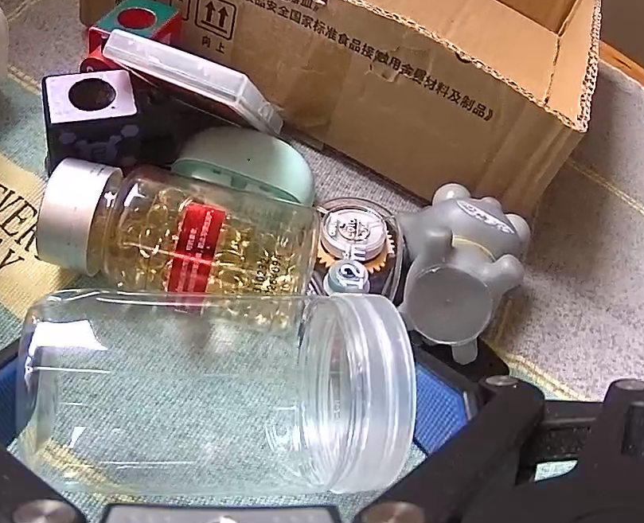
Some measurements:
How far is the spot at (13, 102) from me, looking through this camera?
248 millimetres
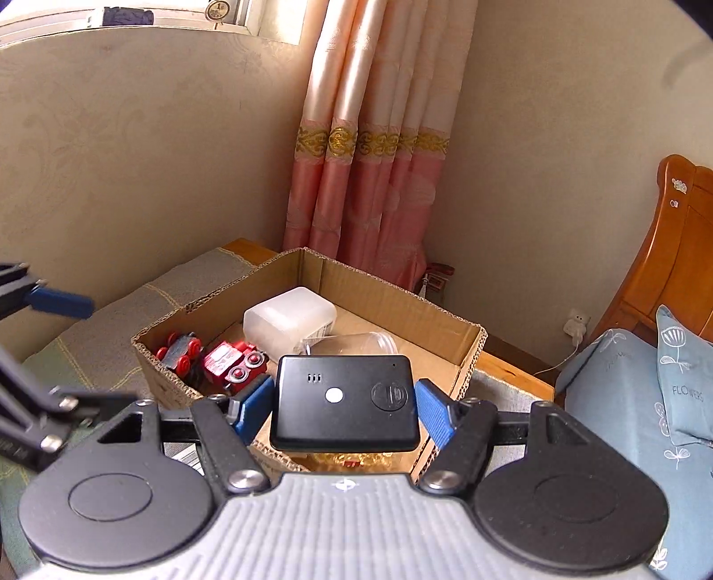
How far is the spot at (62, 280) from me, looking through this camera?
306 millimetres
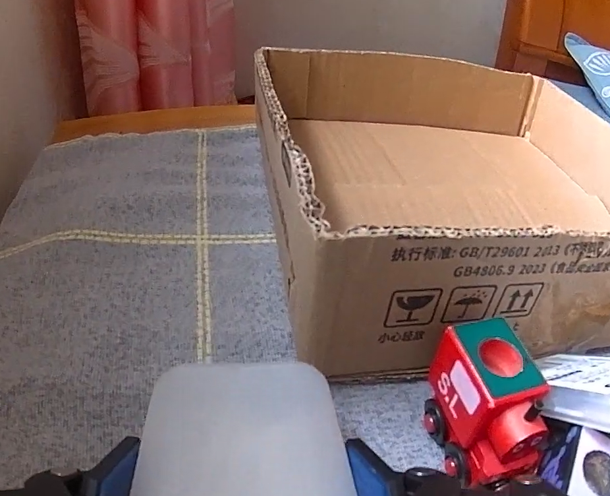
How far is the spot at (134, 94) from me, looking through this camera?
511 millimetres
